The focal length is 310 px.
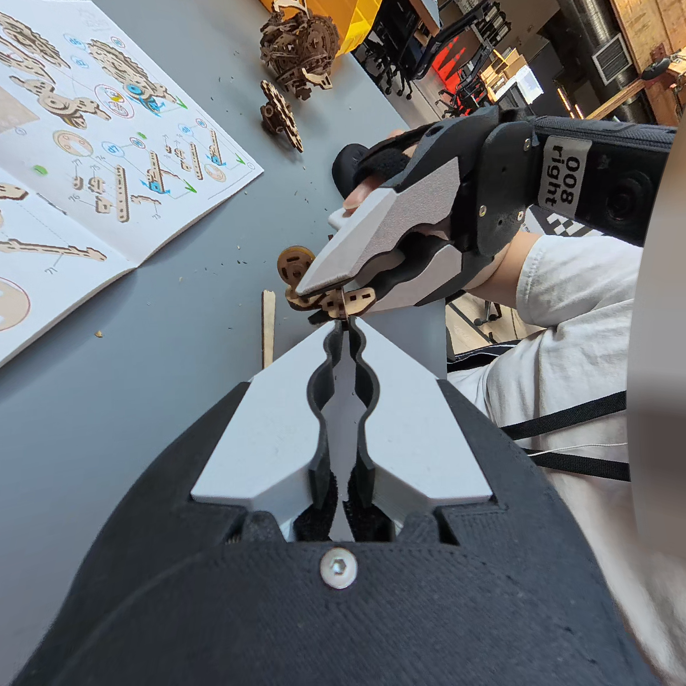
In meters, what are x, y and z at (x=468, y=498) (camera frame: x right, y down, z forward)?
(0.026, 0.032, 0.063)

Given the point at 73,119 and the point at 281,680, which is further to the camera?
the point at 73,119

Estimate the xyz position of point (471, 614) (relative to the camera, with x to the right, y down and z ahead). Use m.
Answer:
(0.019, 0.039, 0.044)

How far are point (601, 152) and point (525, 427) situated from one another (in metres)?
0.246

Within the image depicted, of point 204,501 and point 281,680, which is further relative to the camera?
point 204,501

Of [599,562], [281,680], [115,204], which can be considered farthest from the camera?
[599,562]

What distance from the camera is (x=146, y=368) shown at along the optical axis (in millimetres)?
146

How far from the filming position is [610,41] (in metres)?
4.961

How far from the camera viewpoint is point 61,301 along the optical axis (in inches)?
4.94

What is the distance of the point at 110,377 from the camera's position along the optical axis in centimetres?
13.5

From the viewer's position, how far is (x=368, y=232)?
14.6 cm

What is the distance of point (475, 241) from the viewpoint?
18.7cm

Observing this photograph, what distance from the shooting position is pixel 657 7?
466.7cm

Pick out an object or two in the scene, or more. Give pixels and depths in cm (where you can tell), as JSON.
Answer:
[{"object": "yellow plastic bin", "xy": [338, 5], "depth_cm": 38.6}, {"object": "slotted light-brown wooden model strip", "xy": [330, 301], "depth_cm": 15.5}, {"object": "open instruction booklet", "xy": [96, 170], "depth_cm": 16.4}, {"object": "dark assembled wooden mechanism", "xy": [298, 53]}, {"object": "grey table", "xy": [96, 421], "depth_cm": 12.6}, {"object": "thin wooden stick", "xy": [268, 328], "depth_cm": 19.7}]

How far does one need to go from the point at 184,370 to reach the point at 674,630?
0.357 m

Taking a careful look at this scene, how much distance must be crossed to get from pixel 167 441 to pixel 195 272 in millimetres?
96

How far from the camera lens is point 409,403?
8.7cm

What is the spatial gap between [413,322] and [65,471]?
286 mm
